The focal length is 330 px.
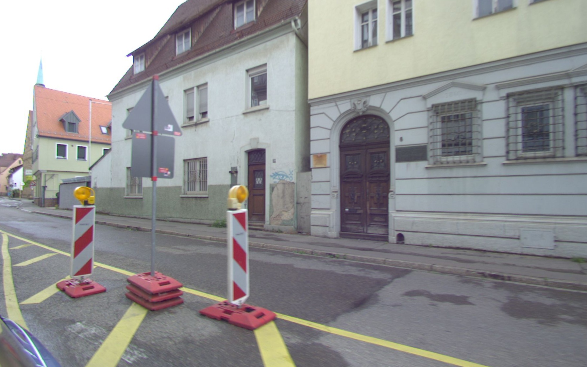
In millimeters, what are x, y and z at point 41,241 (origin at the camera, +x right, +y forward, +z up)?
(-7259, 9347, -1629)

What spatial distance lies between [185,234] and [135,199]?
8258mm

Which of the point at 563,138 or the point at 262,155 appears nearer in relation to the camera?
the point at 563,138

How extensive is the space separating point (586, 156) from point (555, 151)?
599 mm

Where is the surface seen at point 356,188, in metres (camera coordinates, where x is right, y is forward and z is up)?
(1.98, 10.19, -0.14)

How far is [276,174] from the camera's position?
456 inches

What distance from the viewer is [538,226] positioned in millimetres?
7175

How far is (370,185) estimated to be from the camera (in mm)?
9960

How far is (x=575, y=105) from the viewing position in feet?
22.9

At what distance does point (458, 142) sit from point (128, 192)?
16.9 meters

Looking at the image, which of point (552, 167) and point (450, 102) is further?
point (450, 102)

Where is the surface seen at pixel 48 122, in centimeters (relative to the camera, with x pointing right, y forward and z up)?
(-2566, 3406, 628)

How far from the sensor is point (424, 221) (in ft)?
28.1

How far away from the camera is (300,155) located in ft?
37.4

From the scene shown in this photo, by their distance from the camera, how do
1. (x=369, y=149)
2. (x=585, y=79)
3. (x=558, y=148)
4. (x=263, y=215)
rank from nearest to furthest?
1. (x=585, y=79)
2. (x=558, y=148)
3. (x=369, y=149)
4. (x=263, y=215)

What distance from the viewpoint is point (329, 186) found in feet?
34.0

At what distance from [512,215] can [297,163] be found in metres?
6.30

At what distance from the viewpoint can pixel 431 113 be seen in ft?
28.4

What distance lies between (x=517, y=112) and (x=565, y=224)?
2.60m

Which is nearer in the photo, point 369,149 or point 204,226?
point 369,149

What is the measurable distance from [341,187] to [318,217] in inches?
47.8

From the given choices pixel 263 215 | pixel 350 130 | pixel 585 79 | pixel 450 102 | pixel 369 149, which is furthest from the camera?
pixel 263 215

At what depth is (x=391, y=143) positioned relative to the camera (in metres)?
9.42
